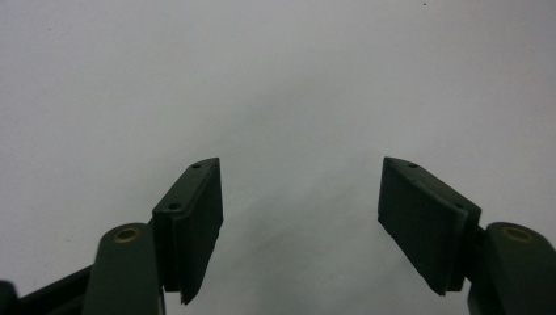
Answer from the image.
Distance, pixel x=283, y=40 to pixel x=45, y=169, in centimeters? 15.6
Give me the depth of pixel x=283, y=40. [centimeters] 17.5
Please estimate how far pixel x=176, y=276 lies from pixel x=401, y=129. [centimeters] 11.9
